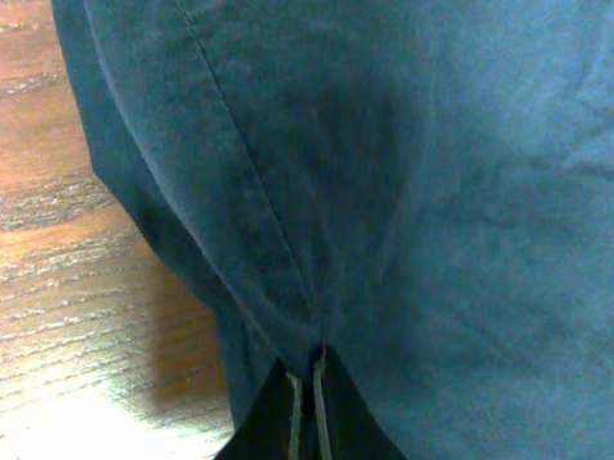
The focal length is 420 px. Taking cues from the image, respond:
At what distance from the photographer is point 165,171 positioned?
4.65 inches

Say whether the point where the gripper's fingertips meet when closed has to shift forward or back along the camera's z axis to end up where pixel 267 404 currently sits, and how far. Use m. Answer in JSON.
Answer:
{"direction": "back", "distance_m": 0.029}

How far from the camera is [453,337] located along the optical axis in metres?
0.12

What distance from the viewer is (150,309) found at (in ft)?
0.39

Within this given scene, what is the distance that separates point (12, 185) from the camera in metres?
0.11

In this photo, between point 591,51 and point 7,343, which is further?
point 591,51

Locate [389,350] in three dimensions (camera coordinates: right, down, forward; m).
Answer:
(0.024, 0.035, 0.122)

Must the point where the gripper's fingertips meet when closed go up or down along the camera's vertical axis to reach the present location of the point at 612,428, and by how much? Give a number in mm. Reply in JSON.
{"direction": "down", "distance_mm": 26}

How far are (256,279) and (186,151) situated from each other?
0.138ft

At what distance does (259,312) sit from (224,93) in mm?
66

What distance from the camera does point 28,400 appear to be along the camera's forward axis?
11.0cm

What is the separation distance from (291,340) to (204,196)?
0.05m

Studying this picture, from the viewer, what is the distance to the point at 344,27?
4.95 inches

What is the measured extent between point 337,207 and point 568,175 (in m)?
0.07

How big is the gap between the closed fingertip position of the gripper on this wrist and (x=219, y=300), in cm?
3.8

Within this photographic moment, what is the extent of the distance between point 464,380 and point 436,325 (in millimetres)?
18

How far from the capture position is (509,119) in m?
0.13

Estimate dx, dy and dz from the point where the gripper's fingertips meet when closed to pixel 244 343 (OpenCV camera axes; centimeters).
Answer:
(-1.7, -0.2, 2.4)

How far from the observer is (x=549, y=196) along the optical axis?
13.0 centimetres

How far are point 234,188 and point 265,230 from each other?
15 mm

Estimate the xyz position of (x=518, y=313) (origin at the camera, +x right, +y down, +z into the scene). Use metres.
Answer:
(0.065, 0.026, 0.127)

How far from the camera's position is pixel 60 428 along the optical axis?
111 millimetres

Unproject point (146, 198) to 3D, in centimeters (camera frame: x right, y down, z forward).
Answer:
(-4.6, -0.9, 11.9)
